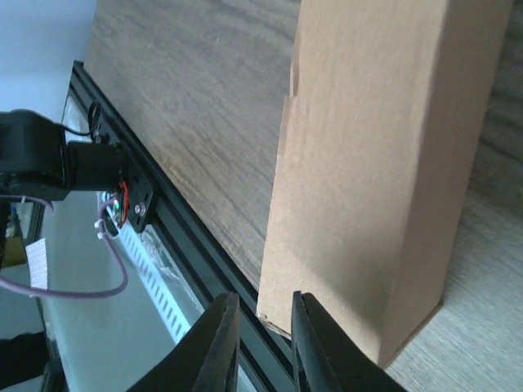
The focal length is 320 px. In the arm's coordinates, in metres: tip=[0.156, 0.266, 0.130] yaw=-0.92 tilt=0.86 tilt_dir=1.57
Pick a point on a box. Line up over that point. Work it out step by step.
Box: pixel (393, 77)
Going straight down, the gripper lands at: (316, 293)
Offset right in the picture ~ 0.029 m
Offset up in the picture ~ 0.071 m
Picture right, in the arm's axes = (cos(yaw), sin(yaw)) = (cos(-0.92), sin(-0.92)) = (0.606, -0.796)
Picture up, in the arm's axes = (-sin(yaw), cos(yaw)) = (0.796, 0.606)
Move = offset right * picture right + offset up * picture up = 0.029 * (0.606, -0.796) + 0.071 * (0.796, 0.606) = (0.074, 0.020) m
Target = tip + move = (0.156, 0.266) + (0.074, 0.020) = (0.230, 0.286) m
Length of the move = sqrt(0.074**2 + 0.020**2) = 0.077 m
Lined up already (within 0.02 m)? 0.077 >= 0.02, so no
